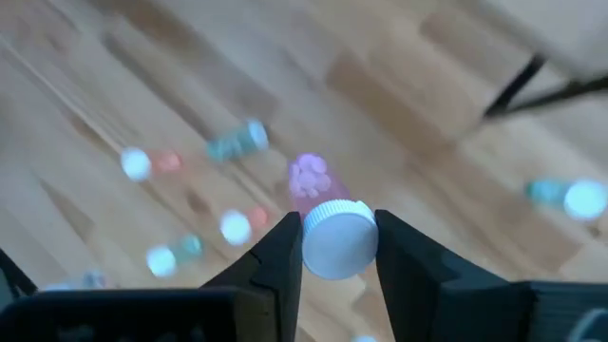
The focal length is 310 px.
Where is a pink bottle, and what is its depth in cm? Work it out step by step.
Location: (338, 222)
Edges: (302, 220), (367, 207)
Span in pixels = √((367 − 302)² + (220 − 207)²) = 66 px
Actual span ≈ 2.1 cm
Distance from the camera = focal length × actual span / span in pixels = 310 × 2.1 / 66 = 9.9 cm
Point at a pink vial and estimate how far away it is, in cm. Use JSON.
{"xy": [144, 164], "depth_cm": 29.9}
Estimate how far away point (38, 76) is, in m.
0.390
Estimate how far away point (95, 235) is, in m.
0.387
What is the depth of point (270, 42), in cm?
32.6
